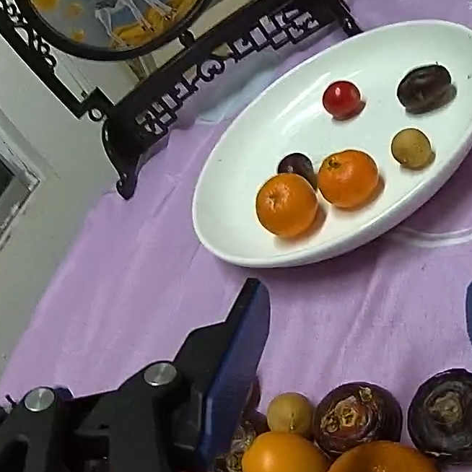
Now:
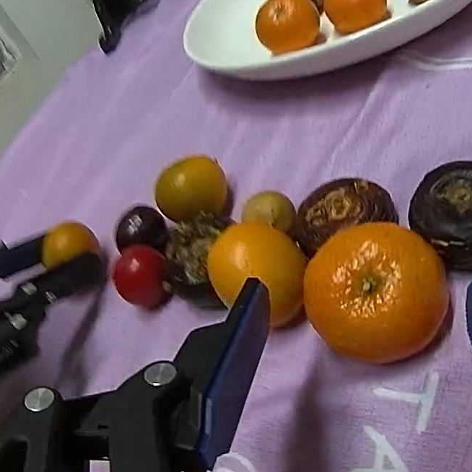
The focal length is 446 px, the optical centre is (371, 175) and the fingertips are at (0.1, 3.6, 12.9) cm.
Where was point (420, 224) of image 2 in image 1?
[415, 436]
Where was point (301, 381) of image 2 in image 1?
out of view
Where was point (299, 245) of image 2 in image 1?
[317, 444]
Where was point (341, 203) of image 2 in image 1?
[349, 412]
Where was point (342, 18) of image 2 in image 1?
[335, 197]
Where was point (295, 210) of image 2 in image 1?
[312, 410]
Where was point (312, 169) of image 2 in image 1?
[324, 362]
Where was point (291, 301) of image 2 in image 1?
out of view
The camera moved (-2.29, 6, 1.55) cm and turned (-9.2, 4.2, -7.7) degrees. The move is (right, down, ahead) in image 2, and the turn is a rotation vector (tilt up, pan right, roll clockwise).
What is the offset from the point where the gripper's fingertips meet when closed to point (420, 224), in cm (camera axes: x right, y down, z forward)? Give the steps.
Match in image 1: (415, 436)
Lens distortion: too large to triangulate
Depth by eye ~ 15.1 cm
Right of the camera = (x - centre x) * depth / focal length = (420 - 371) * 15.1 / 446 = 1.7 cm
Down from the camera = (y - centre y) * depth / focal length = (224 - 175) * 15.1 / 446 = 1.7 cm
From the fingertips = (right, down, depth) - fingertips = (1.7, 1.7, 15.1) - (0.1, 3.6, 12.9) = (1.6, -1.9, 2.2) cm
Is that point where the fingertips would close? no
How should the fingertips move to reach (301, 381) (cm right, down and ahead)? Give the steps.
Match in image 1: out of view, so can't triangulate
Depth by eye ~ 14.5 cm
Right of the camera ~ -2.5 cm
Down from the camera ~ 7.4 cm
From the fingertips = (right, down, depth) - fingertips = (-2.5, 7.4, 14.5) - (0.1, 3.6, 12.9) = (-2.6, 3.8, 1.6) cm
Is that point where the fingertips would close? no
